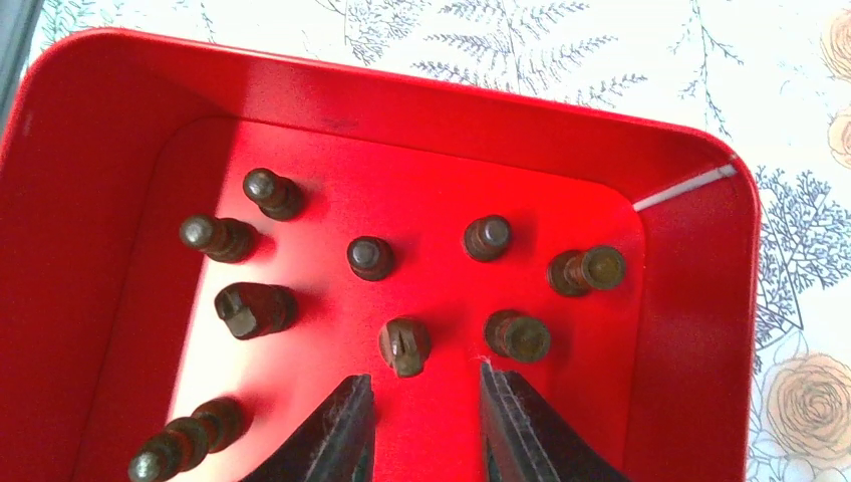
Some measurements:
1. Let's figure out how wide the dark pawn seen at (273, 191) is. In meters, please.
0.013 meters.
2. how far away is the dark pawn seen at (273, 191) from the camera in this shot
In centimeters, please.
13.3 centimeters.
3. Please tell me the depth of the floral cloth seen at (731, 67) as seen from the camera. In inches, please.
6.7 inches.
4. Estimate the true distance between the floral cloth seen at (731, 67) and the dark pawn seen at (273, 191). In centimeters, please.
18.2 centimeters.
